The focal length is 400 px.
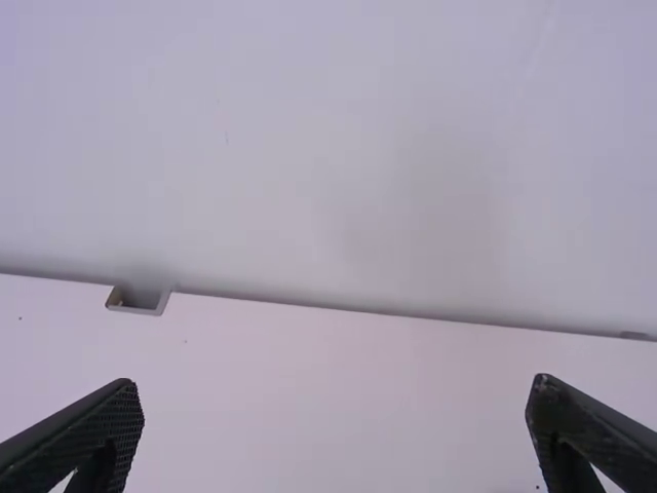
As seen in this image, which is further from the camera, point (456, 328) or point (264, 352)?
point (456, 328)

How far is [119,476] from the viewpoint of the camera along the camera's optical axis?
0.282ft

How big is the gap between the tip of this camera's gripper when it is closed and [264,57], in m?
0.247

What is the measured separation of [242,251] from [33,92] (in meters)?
0.219

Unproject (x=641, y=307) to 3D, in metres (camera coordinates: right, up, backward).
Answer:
(0.344, -0.062, -0.440)

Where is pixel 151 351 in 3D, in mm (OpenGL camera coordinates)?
(-183, -103, -411)

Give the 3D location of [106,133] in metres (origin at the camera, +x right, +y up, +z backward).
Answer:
(-0.185, 0.098, -0.330)

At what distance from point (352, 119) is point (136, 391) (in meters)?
0.254

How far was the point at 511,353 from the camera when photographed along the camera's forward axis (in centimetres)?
43.8

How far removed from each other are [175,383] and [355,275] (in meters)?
0.213

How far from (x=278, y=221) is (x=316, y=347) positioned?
141 millimetres

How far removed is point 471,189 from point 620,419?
293 mm

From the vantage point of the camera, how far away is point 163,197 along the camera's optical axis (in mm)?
380

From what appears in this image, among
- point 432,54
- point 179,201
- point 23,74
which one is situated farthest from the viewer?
point 179,201

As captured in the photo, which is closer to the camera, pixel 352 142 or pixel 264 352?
pixel 352 142

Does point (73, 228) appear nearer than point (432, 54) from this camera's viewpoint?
No

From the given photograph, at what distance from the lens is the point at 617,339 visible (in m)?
0.460

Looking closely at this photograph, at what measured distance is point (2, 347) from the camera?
40.2cm

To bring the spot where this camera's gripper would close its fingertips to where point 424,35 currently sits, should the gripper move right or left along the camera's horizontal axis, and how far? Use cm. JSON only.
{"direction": "right", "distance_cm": 5.9}

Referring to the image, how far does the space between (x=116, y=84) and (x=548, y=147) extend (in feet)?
1.077

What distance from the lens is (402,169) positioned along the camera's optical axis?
33.2cm

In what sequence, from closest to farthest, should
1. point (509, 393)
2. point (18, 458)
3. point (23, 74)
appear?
point (18, 458) → point (23, 74) → point (509, 393)

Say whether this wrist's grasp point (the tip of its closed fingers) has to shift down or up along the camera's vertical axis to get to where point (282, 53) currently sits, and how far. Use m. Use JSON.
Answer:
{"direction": "up", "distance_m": 0.168}

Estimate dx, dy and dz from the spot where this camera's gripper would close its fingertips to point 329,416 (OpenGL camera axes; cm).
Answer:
(-0.1, -12.2, -28.6)

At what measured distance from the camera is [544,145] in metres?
0.304

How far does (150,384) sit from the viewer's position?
38.9cm

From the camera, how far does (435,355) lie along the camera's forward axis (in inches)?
16.94
